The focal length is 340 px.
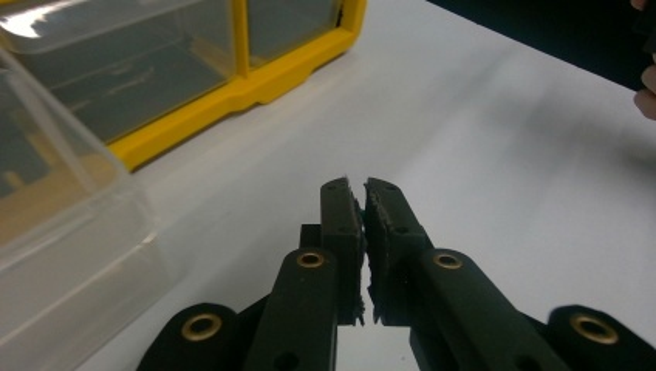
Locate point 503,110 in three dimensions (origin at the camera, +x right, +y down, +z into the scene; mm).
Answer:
(163, -70, 311)

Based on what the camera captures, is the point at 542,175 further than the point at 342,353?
Yes

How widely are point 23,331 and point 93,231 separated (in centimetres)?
4.7

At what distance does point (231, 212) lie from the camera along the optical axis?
20.6 cm

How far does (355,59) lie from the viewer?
1.079 feet

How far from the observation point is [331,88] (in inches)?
11.64

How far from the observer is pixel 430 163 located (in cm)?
25.6

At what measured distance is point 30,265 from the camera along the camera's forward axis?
0.07 metres

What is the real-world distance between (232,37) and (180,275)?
0.15 m

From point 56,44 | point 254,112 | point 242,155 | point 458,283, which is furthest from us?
point 254,112

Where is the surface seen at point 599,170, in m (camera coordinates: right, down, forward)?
(0.226, -0.012, 0.277)

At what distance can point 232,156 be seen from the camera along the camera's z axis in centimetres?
23.3

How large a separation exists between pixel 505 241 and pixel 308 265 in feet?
0.64

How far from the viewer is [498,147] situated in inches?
10.94

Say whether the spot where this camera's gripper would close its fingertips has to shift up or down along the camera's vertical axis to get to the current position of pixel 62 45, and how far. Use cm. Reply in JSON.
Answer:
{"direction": "up", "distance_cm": 6.4}

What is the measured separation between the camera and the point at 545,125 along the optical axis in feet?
1.00

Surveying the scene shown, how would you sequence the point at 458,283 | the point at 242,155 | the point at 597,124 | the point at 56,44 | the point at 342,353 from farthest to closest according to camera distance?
the point at 597,124, the point at 242,155, the point at 342,353, the point at 56,44, the point at 458,283

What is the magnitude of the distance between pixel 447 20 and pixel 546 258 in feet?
1.03

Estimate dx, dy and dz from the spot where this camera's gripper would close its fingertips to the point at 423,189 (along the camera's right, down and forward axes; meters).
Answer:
(0.058, -0.005, 0.125)

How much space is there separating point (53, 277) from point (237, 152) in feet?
0.54

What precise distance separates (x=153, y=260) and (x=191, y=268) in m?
0.04

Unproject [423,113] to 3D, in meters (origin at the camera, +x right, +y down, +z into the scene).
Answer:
(0.083, -0.063, 0.292)

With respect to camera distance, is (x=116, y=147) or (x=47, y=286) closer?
(x=47, y=286)

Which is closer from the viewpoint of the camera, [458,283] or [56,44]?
[458,283]

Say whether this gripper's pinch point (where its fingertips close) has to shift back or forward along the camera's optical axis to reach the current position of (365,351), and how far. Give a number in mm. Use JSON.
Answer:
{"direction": "forward", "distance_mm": 55}

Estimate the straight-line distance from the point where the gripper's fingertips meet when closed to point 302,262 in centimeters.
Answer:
4.5

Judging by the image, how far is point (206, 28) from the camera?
0.665 ft
